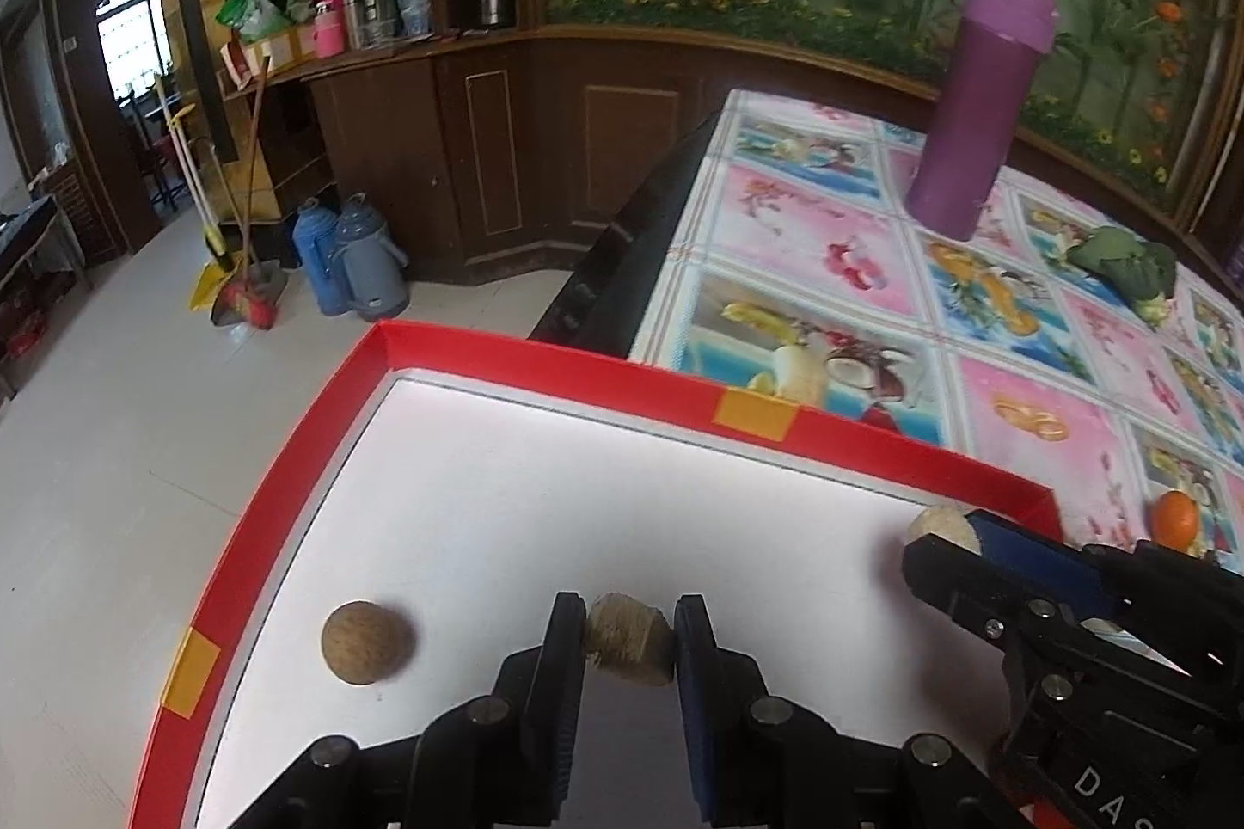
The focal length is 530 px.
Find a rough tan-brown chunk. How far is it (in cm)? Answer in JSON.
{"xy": [628, 652], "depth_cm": 10.4}
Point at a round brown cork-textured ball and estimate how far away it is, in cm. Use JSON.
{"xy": [367, 641], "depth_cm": 11.7}
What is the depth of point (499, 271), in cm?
145.8
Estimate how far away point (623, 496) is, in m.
0.169
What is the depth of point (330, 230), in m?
1.182
